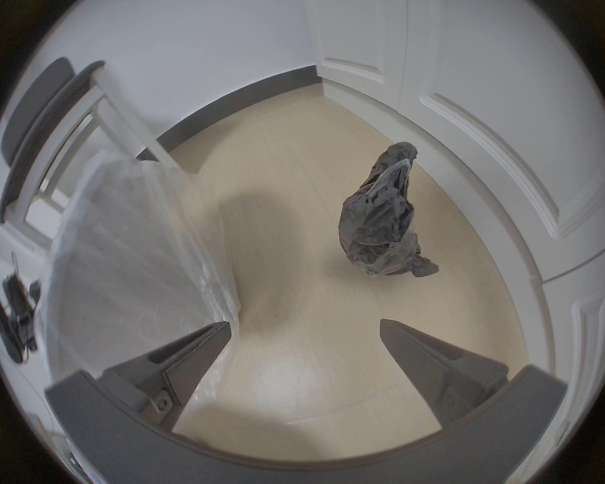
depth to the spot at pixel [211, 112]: 539 mm.
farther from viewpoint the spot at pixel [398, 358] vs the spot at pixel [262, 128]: The spot at pixel [262, 128].
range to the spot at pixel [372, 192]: 114 mm.
